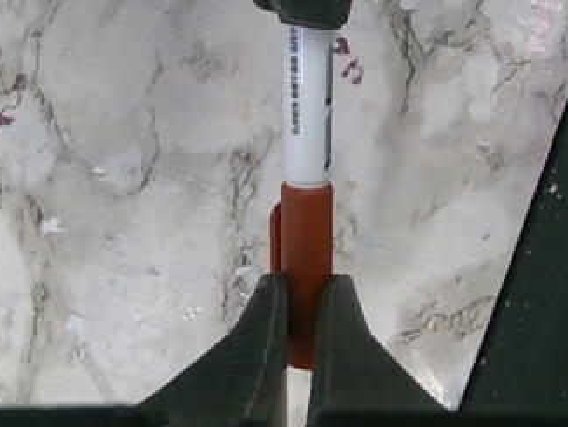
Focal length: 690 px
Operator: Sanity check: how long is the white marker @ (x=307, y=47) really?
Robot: about 31 mm
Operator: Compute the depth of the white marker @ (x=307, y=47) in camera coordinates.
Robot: about 127 mm
